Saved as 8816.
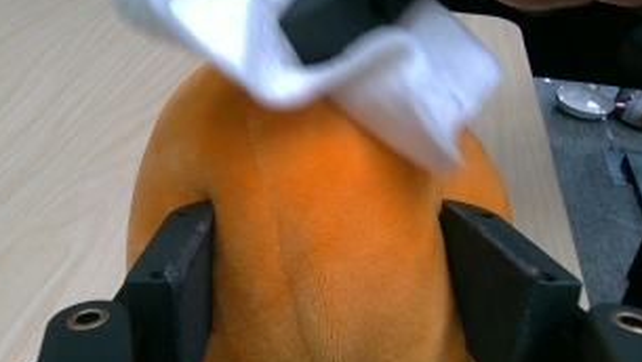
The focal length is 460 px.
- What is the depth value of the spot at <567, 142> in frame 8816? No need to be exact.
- 1455 millimetres
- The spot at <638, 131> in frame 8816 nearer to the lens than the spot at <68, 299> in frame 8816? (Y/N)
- N
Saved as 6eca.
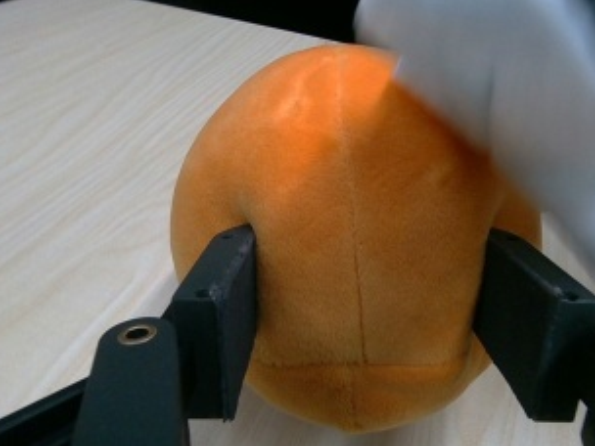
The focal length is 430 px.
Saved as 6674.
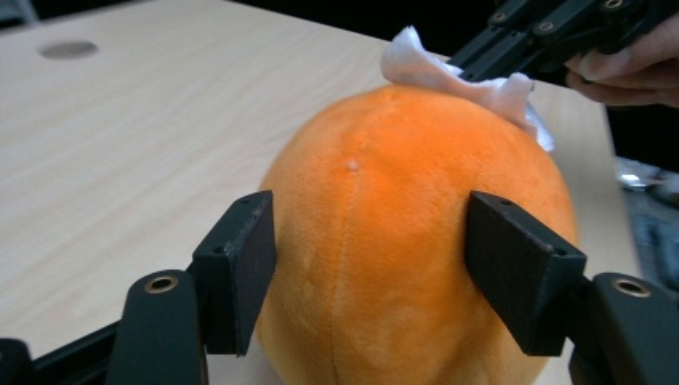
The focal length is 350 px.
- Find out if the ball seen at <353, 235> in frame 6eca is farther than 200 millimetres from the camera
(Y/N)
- N
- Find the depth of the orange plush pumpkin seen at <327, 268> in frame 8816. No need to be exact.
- 78 millimetres
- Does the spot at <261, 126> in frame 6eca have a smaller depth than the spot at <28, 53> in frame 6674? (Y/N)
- Y
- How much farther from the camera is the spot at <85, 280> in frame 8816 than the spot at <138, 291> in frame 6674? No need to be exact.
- 131 millimetres
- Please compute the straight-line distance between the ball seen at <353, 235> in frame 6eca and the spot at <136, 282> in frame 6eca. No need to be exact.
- 150 millimetres
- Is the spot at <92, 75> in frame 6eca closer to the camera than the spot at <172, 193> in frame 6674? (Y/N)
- N
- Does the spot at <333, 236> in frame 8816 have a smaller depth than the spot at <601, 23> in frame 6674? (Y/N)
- Y
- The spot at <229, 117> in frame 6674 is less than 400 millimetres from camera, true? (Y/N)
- Y
